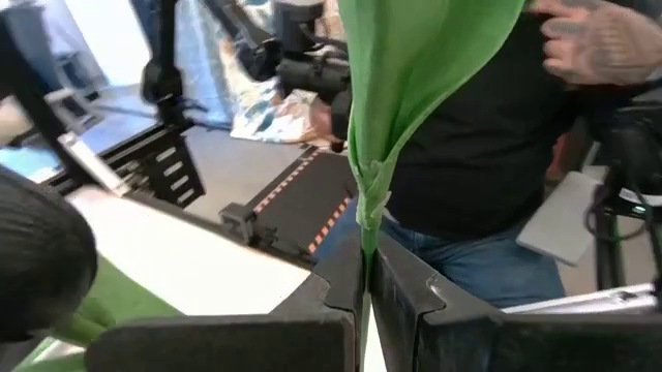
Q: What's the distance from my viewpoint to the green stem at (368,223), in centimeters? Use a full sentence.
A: Along the camera's viewing axis, the green stem at (368,223) is 9.5cm out.
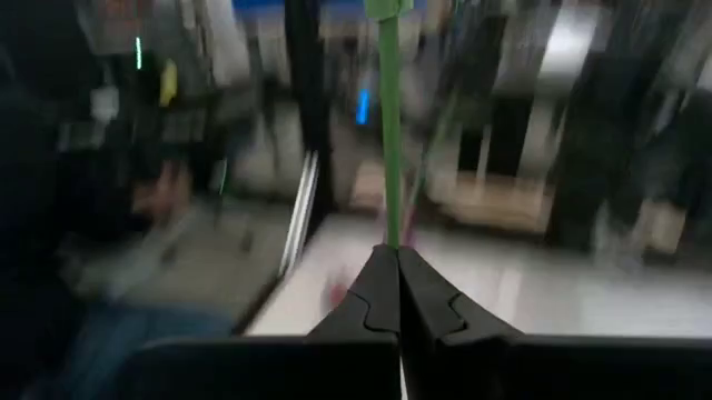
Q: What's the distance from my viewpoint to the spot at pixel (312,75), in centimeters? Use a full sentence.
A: Along the camera's viewing axis, the spot at pixel (312,75) is 45.9cm out.
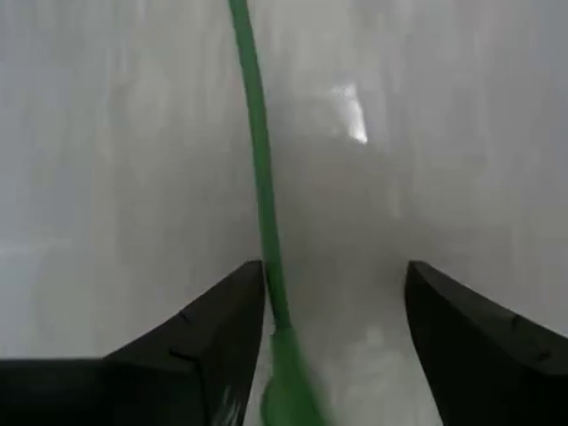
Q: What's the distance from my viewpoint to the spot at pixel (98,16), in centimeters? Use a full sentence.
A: Along the camera's viewing axis, the spot at pixel (98,16) is 9.5cm out.
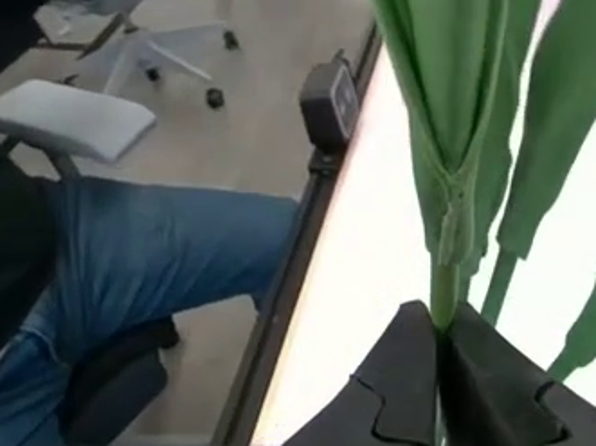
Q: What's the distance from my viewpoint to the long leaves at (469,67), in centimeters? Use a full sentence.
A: Along the camera's viewing axis, the long leaves at (469,67) is 8.4cm out.
